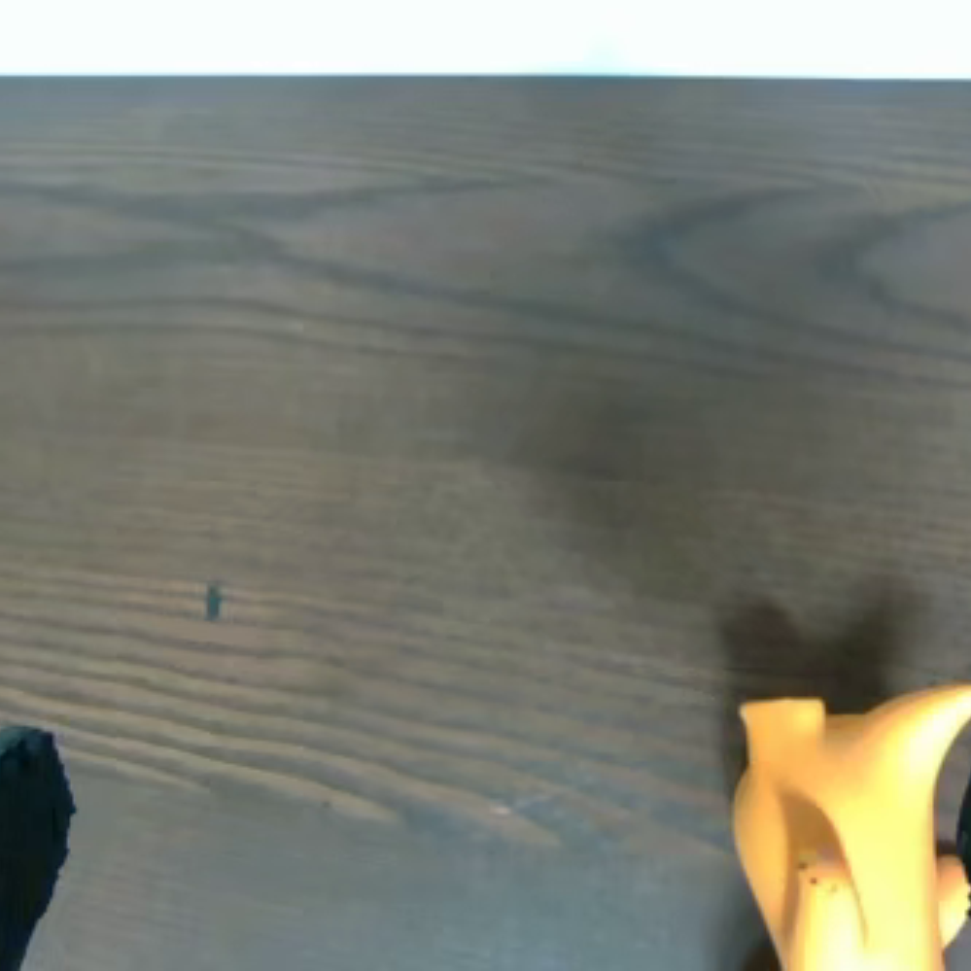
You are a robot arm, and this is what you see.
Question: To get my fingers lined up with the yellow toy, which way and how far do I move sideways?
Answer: Best guess: 10.0 centimeters to the right.

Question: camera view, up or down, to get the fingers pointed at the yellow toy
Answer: The answer is down.

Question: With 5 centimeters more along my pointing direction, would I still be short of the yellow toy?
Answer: Yep.

